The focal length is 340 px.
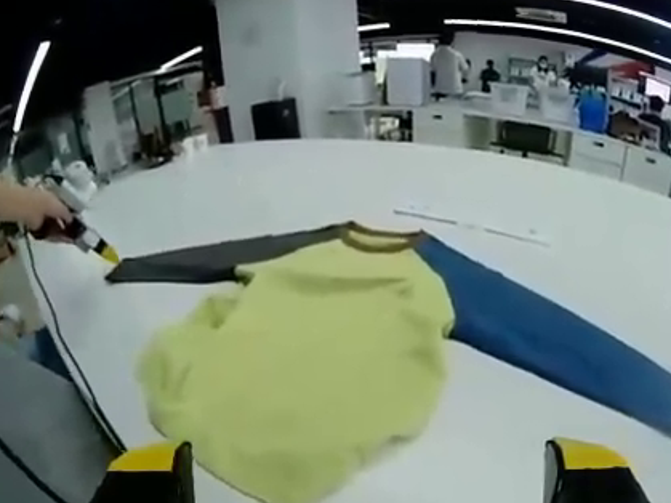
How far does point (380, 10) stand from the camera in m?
4.927

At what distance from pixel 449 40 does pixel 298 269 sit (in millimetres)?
6656

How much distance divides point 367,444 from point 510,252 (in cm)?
36.9

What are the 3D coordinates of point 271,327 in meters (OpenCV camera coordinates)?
(-0.072, 0.083, 0.365)

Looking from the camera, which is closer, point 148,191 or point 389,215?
point 389,215

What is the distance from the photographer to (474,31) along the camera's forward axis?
5.117 m

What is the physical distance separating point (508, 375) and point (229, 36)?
3727 mm

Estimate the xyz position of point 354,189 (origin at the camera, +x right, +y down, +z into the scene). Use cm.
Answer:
(4.2, -14.0, 75.9)

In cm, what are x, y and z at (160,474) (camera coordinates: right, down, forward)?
(-5.3, 6.2, 7.3)

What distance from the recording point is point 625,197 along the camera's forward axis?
65.5 centimetres

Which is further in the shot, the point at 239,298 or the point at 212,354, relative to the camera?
the point at 239,298

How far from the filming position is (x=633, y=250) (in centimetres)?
43.7

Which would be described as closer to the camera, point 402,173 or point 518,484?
point 518,484

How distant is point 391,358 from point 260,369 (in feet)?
0.432

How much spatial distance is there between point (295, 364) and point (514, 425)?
0.215m

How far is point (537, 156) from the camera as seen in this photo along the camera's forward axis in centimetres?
276.1

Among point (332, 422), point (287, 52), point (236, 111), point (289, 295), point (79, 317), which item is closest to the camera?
point (332, 422)

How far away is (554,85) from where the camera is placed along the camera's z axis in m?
1.803

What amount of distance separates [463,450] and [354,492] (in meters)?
0.093

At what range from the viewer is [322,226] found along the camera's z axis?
60.6cm

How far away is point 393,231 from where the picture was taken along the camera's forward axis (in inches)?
21.83

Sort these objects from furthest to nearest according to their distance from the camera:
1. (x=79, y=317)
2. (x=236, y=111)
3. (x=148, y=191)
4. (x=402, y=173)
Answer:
(x=236, y=111) → (x=148, y=191) → (x=402, y=173) → (x=79, y=317)

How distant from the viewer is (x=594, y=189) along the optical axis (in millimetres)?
701
